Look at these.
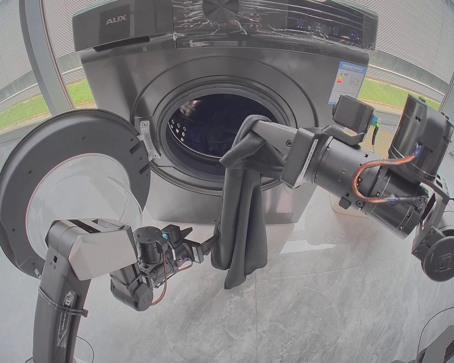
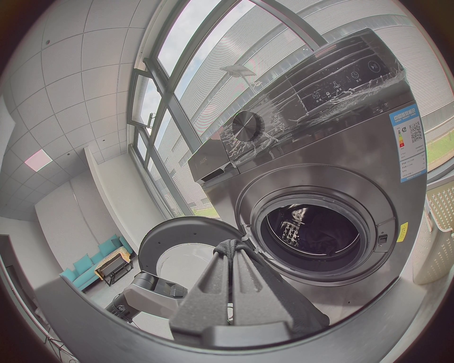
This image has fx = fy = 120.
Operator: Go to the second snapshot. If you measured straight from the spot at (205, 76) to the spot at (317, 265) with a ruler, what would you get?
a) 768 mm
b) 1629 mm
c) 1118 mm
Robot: b)
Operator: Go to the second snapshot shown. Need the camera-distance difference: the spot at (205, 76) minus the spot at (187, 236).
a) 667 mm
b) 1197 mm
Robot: a)
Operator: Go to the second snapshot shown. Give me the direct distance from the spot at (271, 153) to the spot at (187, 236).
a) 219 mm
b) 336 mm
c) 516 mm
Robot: b)
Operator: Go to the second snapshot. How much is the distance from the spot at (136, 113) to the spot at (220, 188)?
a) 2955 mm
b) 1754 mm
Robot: a)
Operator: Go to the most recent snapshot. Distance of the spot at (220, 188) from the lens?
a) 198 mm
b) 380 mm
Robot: b)
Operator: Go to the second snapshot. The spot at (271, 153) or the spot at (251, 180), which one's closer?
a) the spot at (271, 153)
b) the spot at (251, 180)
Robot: a)
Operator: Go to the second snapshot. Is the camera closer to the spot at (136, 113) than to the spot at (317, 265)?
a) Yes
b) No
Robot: b)
